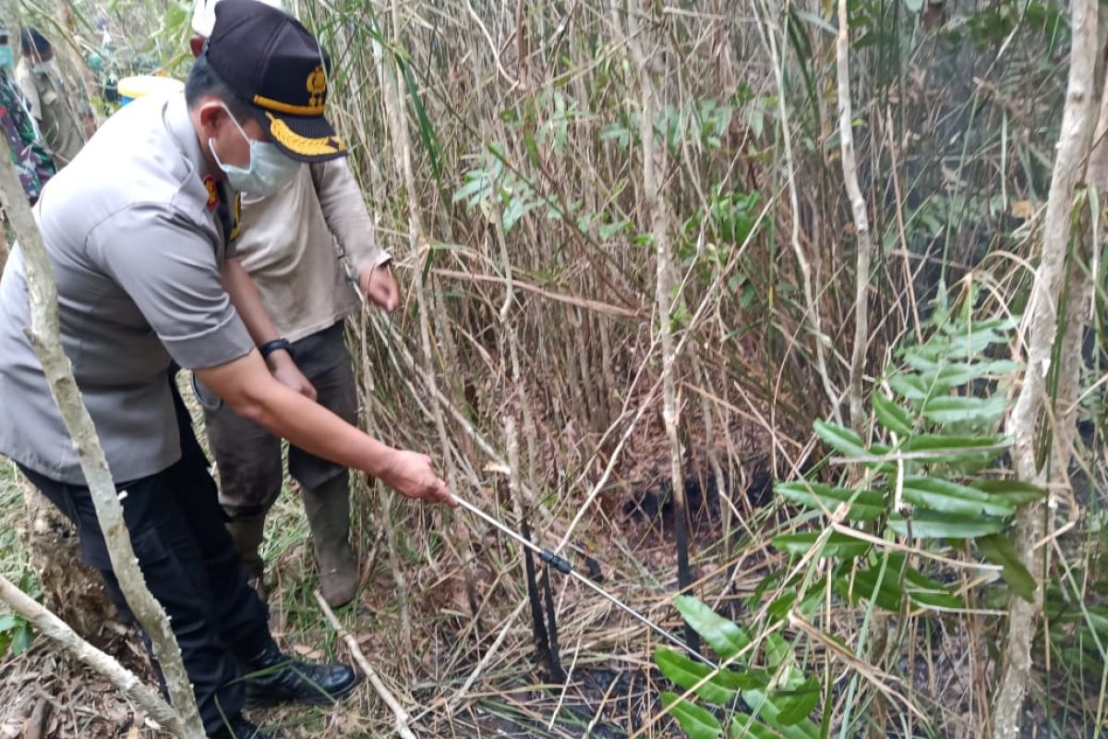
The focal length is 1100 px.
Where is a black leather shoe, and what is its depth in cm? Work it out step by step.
Pixel: (295, 681)
Endpoints: (242, 678), (356, 684)
Apparent size = sqrt((356 - 242)^2 + (684 - 678)^2) = 114 px
True size: about 25.0 cm
Distance = focal length * true size / apparent size = 1100 * 25.0 / 114 = 241.2 cm
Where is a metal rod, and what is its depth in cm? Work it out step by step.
Pixel: (583, 579)
Endpoints: (454, 495), (718, 666)
Apparent size = sqrt((718 - 454)^2 + (666 - 495)^2) = 315 px
True size: about 58.8 cm
Distance = focal length * true size / apparent size = 1100 * 58.8 / 315 = 205.3 cm
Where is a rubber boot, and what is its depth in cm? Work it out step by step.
Pixel: (332, 539)
Endpoints: (327, 481), (340, 605)
Apparent size = sqrt((340 - 327)^2 + (605 - 481)^2) = 125 px
True size: about 29.4 cm
Distance = focal length * true size / apparent size = 1100 * 29.4 / 125 = 258.7 cm
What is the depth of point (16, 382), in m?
1.95
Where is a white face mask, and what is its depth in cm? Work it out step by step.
Pixel: (258, 167)
Endpoints: (209, 143), (289, 181)
Apparent size = sqrt((289 - 209)^2 + (181 - 143)^2) = 89 px
True size: about 15.7 cm
Distance = focal length * true size / apparent size = 1100 * 15.7 / 89 = 194.0 cm
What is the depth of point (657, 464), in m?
2.75
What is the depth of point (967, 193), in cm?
189.4
